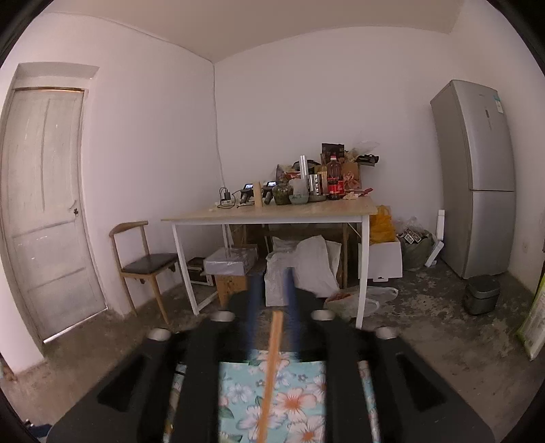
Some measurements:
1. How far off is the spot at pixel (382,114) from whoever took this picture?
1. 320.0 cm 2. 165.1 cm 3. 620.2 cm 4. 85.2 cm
2
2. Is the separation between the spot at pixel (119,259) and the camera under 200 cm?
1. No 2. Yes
2
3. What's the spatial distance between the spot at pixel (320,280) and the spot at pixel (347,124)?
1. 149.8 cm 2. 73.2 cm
1
